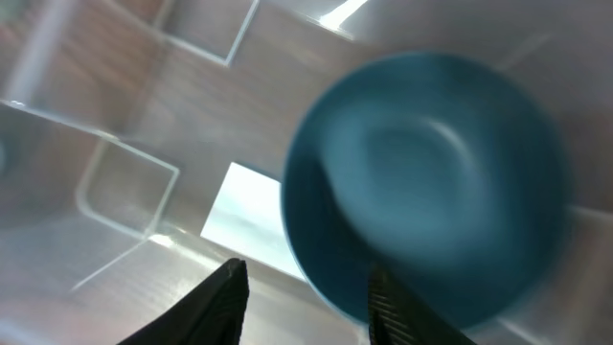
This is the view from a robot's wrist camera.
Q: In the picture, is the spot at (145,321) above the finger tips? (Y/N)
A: N
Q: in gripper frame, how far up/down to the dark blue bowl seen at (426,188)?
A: 4.2 cm down
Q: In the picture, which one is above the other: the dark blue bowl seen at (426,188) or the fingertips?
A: the dark blue bowl seen at (426,188)
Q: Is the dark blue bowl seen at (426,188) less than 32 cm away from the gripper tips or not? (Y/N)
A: Y
